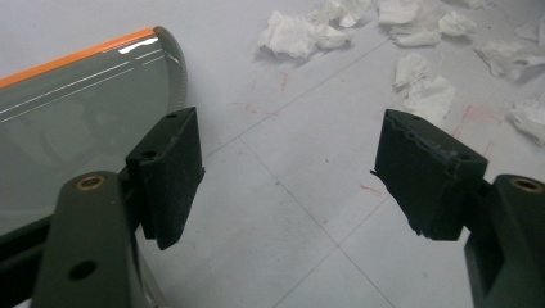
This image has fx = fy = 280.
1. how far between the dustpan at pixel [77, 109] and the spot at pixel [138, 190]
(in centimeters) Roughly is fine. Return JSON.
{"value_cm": 16}
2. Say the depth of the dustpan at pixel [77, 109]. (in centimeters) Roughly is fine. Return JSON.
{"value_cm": 19}
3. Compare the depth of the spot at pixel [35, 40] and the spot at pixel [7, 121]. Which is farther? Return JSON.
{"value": "spot at pixel [35, 40]"}
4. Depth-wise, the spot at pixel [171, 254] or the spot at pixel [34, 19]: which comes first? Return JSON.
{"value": "spot at pixel [171, 254]"}
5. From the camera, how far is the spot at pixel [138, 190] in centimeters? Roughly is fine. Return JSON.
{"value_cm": 8}
